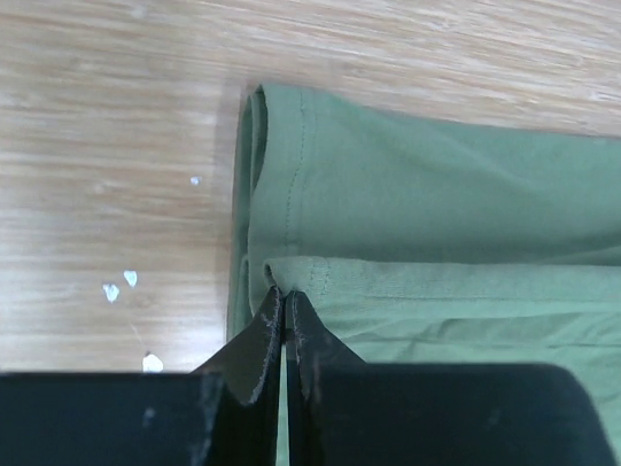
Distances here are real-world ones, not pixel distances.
Query: I'd like to know the distance between point 486,49 and point 347,379. Reply in plain English.
Result: The segment joining point 486,49 and point 347,379 has a length of 243 mm.
Query: Depth estimate for point 49,32, please. Reply in plain English.
Result: Point 49,32 appears at a camera distance of 174 mm.
Query: Find the distance between point 49,32 and point 612,88. Reply in plain English.
Result: distance from point 49,32 to point 612,88 is roughly 289 mm
Query: From this vantage point, how far off is point 445,131? Reply in plain English.
Result: By my estimate, point 445,131 is 232 mm from the camera.
